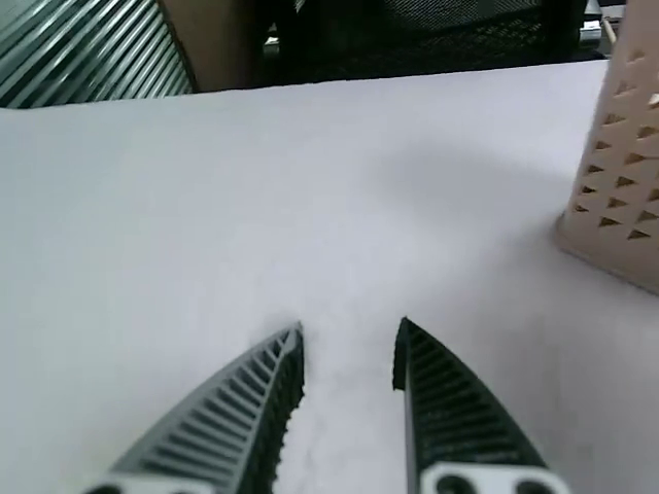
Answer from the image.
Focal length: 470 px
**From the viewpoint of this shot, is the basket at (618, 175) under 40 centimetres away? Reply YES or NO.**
YES

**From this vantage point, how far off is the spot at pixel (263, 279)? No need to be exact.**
approx. 28 centimetres

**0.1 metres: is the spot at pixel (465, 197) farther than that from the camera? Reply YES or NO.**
YES

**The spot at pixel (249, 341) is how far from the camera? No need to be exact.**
approx. 25 centimetres

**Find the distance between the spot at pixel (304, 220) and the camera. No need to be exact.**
approx. 30 centimetres

